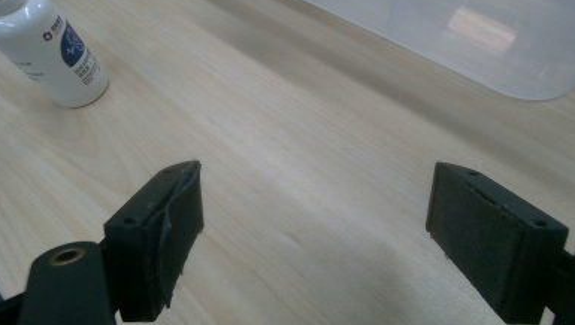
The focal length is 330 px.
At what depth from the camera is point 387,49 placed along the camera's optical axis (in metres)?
0.179

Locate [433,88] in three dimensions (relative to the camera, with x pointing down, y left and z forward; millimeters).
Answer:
(-38, -75, 166)

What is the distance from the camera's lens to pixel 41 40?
0.455ft

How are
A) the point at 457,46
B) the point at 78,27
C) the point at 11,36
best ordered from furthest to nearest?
1. the point at 78,27
2. the point at 457,46
3. the point at 11,36

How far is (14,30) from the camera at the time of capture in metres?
0.132

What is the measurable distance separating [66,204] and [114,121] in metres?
0.047

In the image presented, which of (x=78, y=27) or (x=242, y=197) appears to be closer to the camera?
(x=242, y=197)

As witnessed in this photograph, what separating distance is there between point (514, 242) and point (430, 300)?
65 millimetres

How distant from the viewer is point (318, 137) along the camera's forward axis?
0.510 ft

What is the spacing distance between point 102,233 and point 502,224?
144 millimetres

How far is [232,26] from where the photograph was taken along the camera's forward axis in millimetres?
195

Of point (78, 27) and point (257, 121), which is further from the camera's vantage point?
point (78, 27)

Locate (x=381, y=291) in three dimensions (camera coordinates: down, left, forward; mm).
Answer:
(49, -35, 123)

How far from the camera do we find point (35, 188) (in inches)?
5.91

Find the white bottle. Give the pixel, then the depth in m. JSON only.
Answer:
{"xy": [45, 42], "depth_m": 0.140}

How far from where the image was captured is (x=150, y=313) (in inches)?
2.58

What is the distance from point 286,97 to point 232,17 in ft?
0.238

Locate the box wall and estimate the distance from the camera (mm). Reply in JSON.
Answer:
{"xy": [483, 40], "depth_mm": 179}

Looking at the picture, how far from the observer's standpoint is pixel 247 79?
6.86 inches
